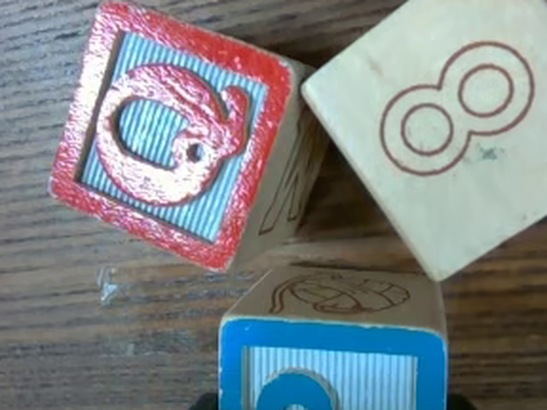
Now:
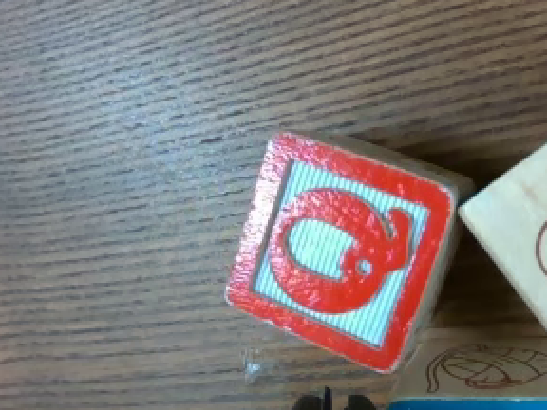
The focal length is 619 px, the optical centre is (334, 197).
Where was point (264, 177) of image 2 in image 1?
[92, 51]
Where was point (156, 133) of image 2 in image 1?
[7, 27]
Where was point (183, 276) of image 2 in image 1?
[35, 187]
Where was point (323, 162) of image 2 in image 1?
[155, 33]
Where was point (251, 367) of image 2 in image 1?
[107, 288]
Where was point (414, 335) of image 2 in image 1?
[258, 238]
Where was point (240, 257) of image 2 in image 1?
[65, 143]
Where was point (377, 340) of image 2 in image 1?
[212, 236]
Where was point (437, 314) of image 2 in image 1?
[299, 230]
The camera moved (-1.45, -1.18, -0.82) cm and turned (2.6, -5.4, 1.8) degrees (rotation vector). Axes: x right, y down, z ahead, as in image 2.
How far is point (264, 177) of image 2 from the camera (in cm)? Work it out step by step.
Same point in image 1: (92, 51)
Lens distortion: small
Without the rotation = (92, 51) rotated by (-2.6, 5.4, -1.8) degrees = (155, 91)
Parallax in x = 155 − 264 = -109 px
Pixels from centre = 155 − 334 = -179 px
Depth = (focal length × move right − pixels from centre × move ahead) ÷ parallax = (619 × (-1.45) − (-179) × (-0.82)) ÷ (-109) = (-897.55 − 146.78) ÷ (-109) = -1044.33 ÷ (-109) = 9.6 cm
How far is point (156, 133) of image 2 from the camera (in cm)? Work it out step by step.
Same point in image 1: (7, 27)
Lens distortion: small
Without the rotation = (7, 27) rotated by (-2.6, 5.4, -1.8) degrees = (77, 72)
Parallax in x = 77 − 156 = -79 px
Pixels from centre = 77 − 334 = -257 px
Depth = (focal length × move right − pixels from centre × move ahead) ÷ parallax = (619 × (-1.45) − (-257) × (-0.82)) ÷ (-79) = (-897.55 − 210.74) ÷ (-79) = -1108.29 ÷ (-79) = 14.0 cm
